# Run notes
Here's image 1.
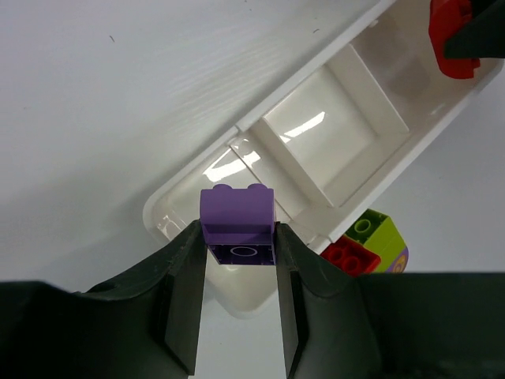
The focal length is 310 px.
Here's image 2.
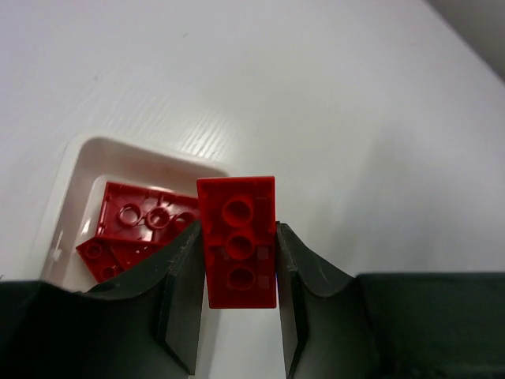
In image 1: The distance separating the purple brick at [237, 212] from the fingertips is 1.9 centimeters.
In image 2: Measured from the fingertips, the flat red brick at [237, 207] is 2.3 centimeters away.
